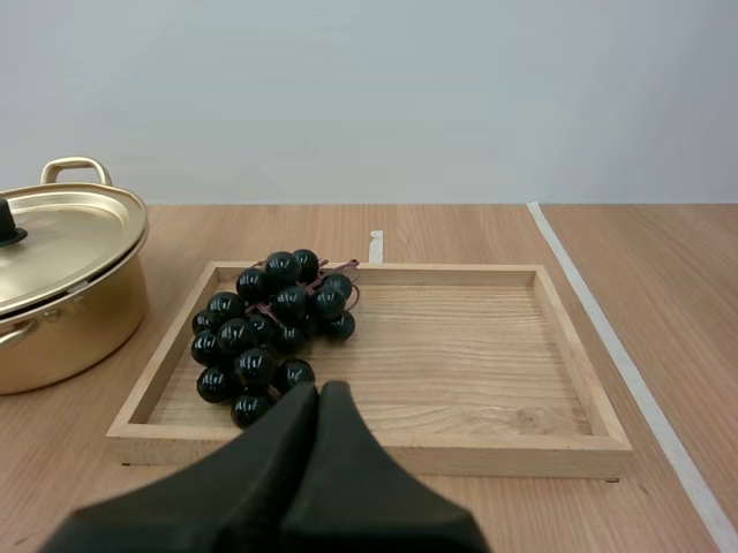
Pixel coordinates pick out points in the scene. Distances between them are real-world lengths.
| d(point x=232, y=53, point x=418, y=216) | 227 mm |
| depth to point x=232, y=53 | 393 mm |
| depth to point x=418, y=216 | 455 mm |
